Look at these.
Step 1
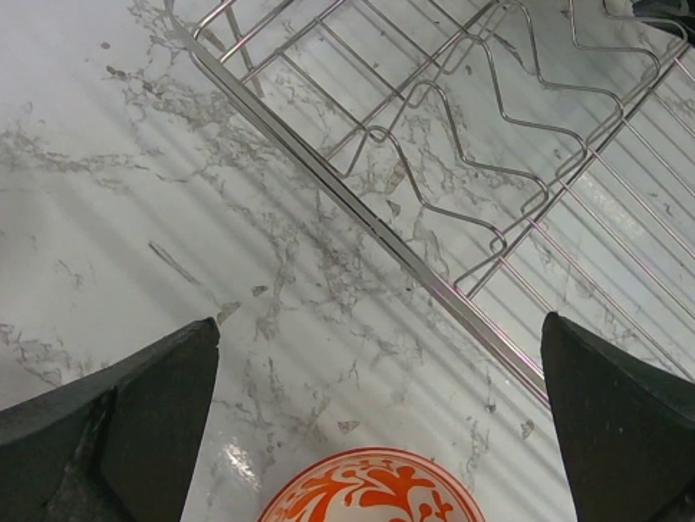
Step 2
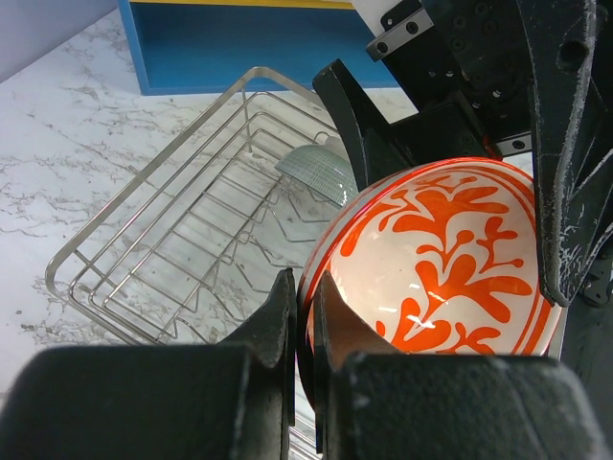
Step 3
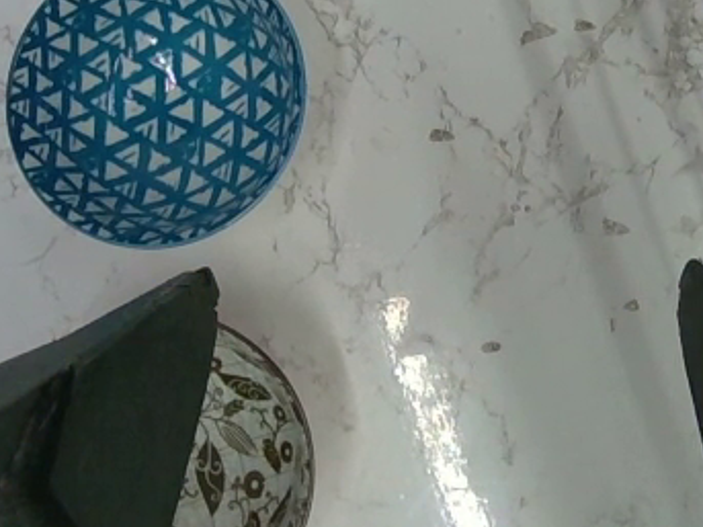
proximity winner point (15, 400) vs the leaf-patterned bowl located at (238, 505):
point (15, 400)
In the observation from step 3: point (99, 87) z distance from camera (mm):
353
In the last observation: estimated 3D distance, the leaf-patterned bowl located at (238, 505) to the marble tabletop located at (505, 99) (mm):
205
